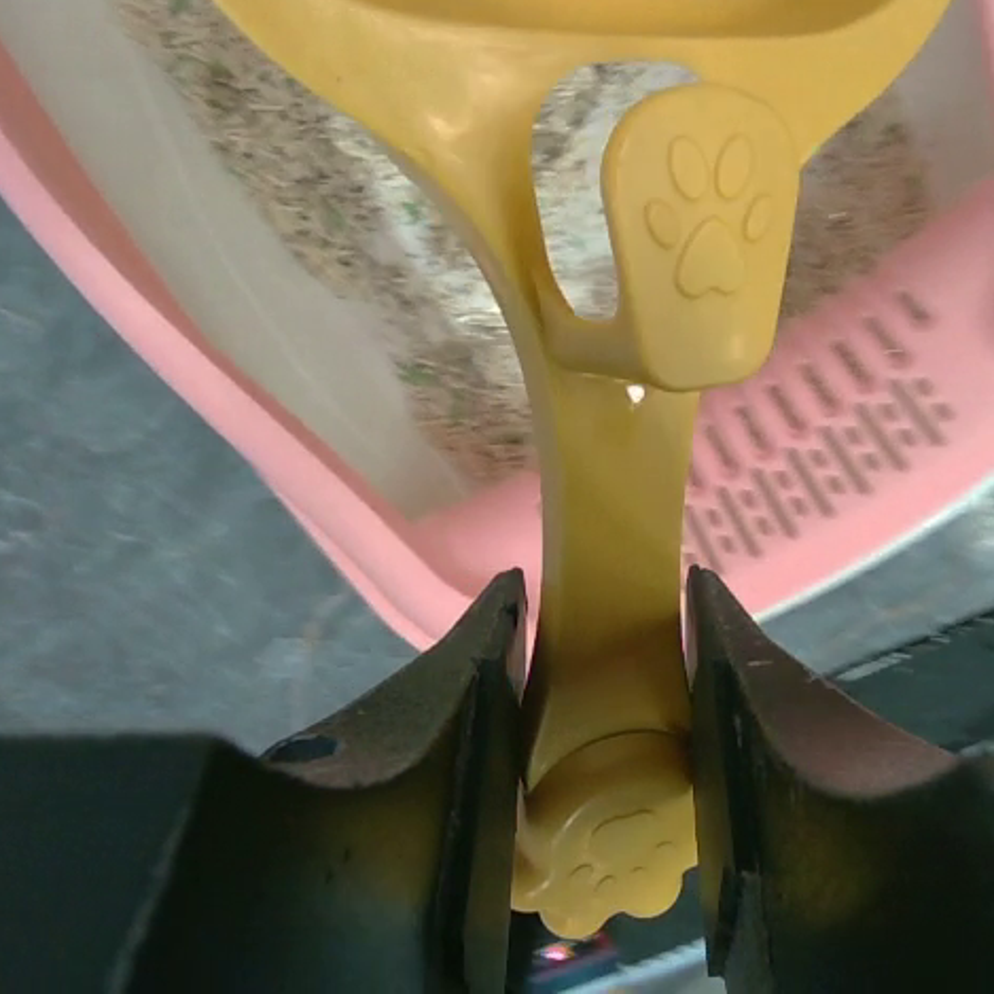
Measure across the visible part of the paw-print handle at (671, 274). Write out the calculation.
Real size ≈ 3.0 cm
Opposite edges: (647, 383), (714, 85)
Size in the image = √((714 − 647)² + (383 − 85)²) = 305 px
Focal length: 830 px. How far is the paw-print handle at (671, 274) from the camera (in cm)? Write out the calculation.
Depth = focal length × real size / size in the image = 830 × 3.0 / 305 = 8.2 cm
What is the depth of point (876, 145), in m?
0.320
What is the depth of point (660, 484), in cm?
11.2
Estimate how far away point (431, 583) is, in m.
0.264
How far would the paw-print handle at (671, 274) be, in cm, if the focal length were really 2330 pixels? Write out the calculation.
Depth = focal length × real size / size in the image = 2330 × 3.0 / 305 = 22.9 cm
